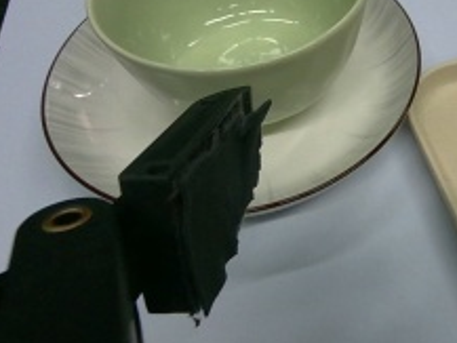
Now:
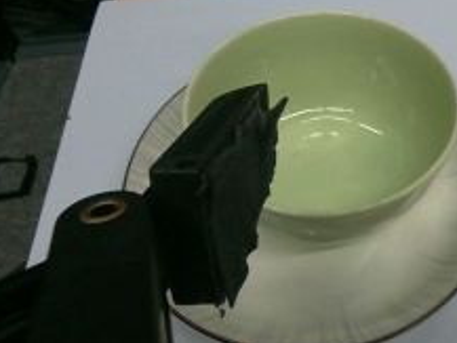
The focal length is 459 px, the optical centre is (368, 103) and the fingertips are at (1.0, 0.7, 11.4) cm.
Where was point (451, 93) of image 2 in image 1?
out of view
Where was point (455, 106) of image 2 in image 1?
out of view
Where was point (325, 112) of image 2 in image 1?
[248, 16]
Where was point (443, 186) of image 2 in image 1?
[372, 74]
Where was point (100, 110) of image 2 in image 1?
[29, 38]
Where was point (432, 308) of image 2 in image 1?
[348, 168]
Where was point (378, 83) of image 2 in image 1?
out of view
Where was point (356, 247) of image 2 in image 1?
[286, 134]
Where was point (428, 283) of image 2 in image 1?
[349, 154]
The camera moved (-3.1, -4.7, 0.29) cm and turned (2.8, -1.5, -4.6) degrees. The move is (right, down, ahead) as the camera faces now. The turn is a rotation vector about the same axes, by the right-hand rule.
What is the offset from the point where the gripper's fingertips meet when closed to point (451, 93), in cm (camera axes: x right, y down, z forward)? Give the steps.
In image 1: out of view, so can't triangulate
Depth ≈ 21.0 cm
Right of the camera = (x − centre x) × depth ÷ focal length = (451 − 368) × 21.0 ÷ 459 = 3.8 cm
Down from the camera = (y − centre y) × depth ÷ focal length = (93 − 103) × 21.0 ÷ 459 = -0.5 cm
From the fingertips = (right, down, depth) − fingertips = (3.8, -0.5, 21.0) − (1.0, 0.7, 11.4) = (2.8, -1.2, 9.6) cm
Between the fingers? no
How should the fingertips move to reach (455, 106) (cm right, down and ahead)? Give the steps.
In image 1: out of view, so can't triangulate
Depth ≈ 20.1 cm
Right of the camera = (x − centre x) × depth ÷ focal length = (455 − 368) × 20.1 ÷ 459 = 3.8 cm
Down from the camera = (y − centre y) × depth ÷ focal length = (106 − 103) × 20.1 ÷ 459 = 0.1 cm
From the fingertips = (right, down, depth) − fingertips = (3.8, 0.1, 20.1) − (1.0, 0.7, 11.4) = (2.8, -0.6, 8.7) cm
Between the fingers? no
